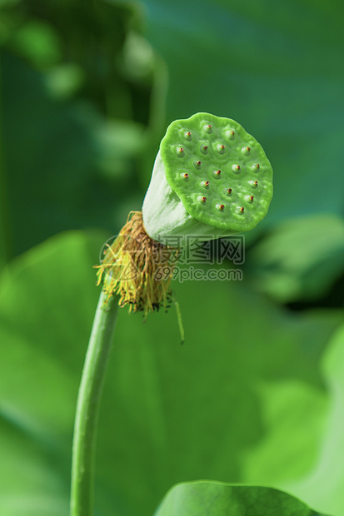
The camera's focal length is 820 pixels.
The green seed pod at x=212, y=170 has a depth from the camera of 448 millimetres.
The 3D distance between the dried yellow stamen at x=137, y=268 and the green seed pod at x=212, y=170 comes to 81 millimetres.
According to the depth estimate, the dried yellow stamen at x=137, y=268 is 489 millimetres from the camera.
